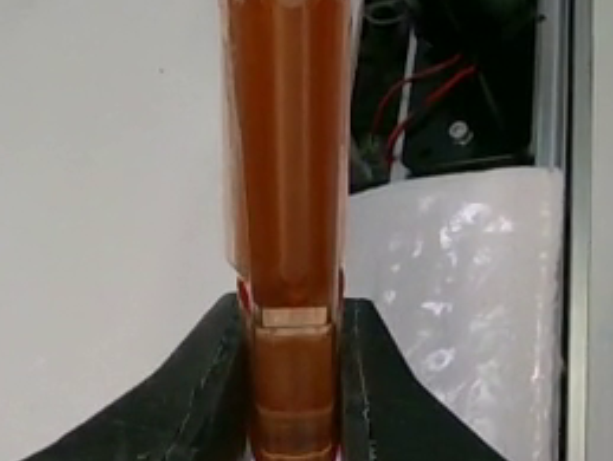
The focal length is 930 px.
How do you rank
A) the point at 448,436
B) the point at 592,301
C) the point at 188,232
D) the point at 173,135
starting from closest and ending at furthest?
the point at 448,436 → the point at 592,301 → the point at 188,232 → the point at 173,135

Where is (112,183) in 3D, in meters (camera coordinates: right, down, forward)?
(-0.124, -0.031, 0.597)

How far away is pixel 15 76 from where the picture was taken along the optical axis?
718 millimetres

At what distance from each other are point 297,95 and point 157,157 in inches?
20.00

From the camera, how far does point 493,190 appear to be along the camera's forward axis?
450 mm

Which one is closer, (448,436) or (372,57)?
(448,436)

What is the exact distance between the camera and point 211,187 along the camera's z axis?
1.821 ft

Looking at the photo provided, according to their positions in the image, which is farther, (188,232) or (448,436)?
(188,232)

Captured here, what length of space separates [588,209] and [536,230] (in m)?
0.028

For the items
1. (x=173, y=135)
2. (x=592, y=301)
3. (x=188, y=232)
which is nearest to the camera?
(x=592, y=301)

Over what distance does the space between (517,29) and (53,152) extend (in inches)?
12.94

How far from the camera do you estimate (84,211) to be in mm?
595

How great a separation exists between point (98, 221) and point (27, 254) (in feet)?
0.180

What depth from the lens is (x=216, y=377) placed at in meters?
0.107

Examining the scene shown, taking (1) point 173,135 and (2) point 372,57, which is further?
(1) point 173,135

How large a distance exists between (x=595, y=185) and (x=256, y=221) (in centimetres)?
36.5

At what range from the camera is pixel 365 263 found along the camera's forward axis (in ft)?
1.536

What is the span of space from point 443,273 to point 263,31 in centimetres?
36.2

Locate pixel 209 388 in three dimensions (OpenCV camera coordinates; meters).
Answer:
(-0.011, 0.017, 0.104)

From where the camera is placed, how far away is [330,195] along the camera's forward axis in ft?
0.330

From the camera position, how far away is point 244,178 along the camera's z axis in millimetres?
99

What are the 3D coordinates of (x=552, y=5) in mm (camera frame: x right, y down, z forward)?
(135, -123, 501)

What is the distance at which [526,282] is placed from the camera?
1.375ft
